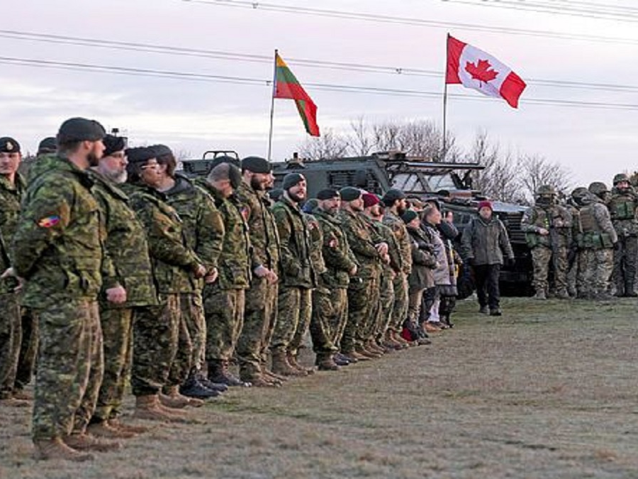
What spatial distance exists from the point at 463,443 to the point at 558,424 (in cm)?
107

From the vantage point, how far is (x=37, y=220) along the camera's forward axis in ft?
23.7

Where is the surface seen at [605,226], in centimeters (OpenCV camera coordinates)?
(460, -20, 2236)

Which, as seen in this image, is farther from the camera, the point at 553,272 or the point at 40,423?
the point at 553,272

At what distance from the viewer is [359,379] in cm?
1179

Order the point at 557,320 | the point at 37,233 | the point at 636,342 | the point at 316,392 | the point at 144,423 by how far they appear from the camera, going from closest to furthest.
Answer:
the point at 37,233, the point at 144,423, the point at 316,392, the point at 636,342, the point at 557,320

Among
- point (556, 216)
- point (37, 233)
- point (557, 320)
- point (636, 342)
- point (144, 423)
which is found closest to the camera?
point (37, 233)

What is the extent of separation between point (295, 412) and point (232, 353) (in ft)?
5.10

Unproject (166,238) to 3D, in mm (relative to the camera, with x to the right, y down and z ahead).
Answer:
(-1009, -5, 9161)

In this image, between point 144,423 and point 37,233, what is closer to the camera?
point 37,233

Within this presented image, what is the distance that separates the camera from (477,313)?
20.4m

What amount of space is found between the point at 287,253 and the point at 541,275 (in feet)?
37.0

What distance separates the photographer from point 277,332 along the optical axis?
39.7ft

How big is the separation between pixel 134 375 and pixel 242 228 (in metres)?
1.98

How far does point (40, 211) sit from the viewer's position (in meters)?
7.25

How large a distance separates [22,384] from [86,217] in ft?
11.4

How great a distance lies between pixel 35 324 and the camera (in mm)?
10388

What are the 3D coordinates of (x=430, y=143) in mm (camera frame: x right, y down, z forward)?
(4879, -4183, 60831)

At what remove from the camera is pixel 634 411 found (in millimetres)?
9452

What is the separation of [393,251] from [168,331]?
5948 mm

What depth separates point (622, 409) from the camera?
9568mm

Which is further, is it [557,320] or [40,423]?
[557,320]

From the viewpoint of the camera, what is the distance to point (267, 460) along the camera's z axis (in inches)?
292
